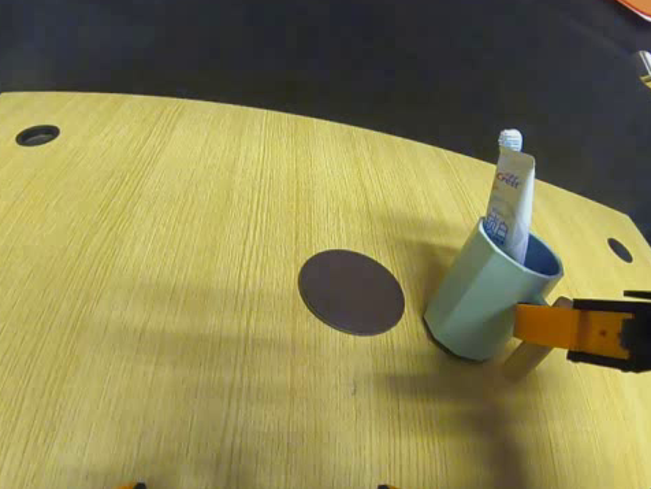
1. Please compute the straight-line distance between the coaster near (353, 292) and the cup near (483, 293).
10.0 cm
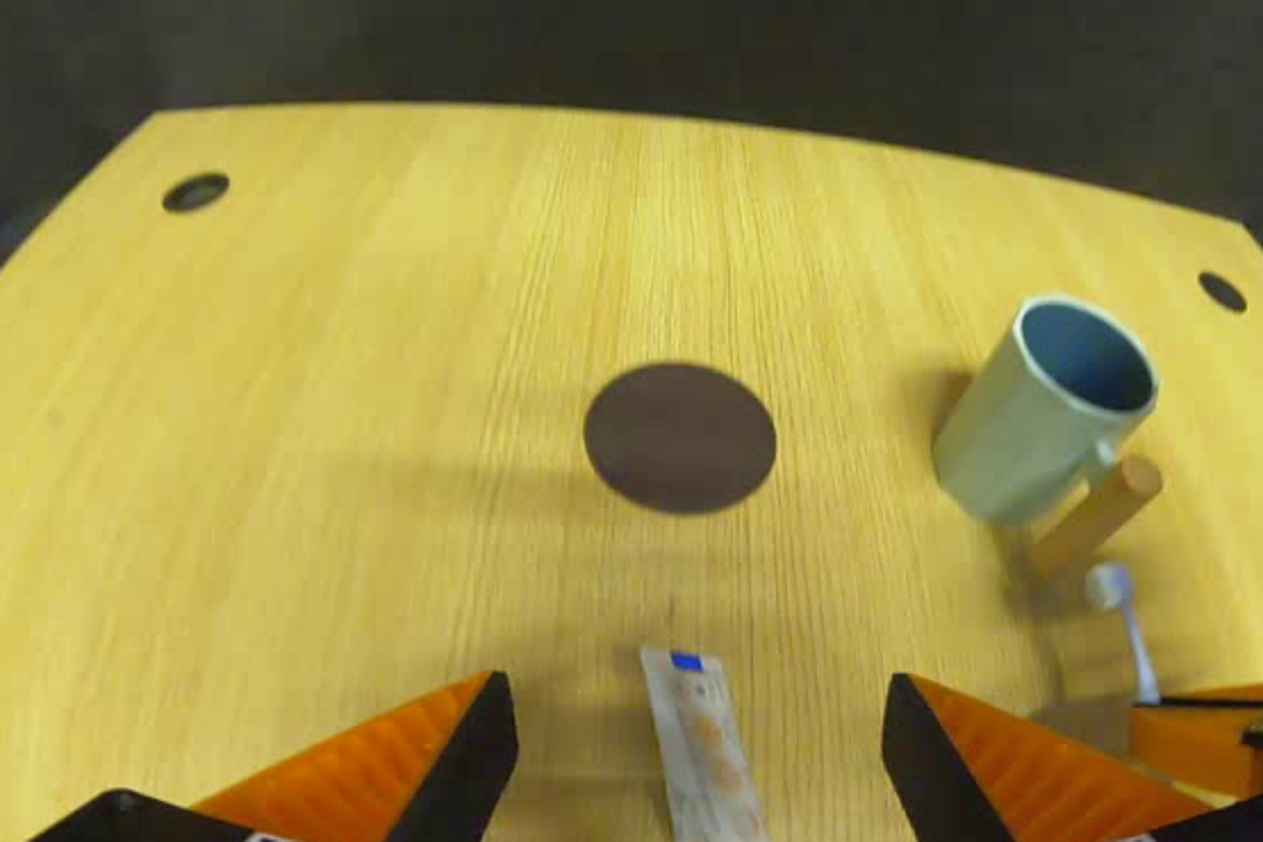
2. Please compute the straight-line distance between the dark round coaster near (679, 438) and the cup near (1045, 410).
16.1 cm
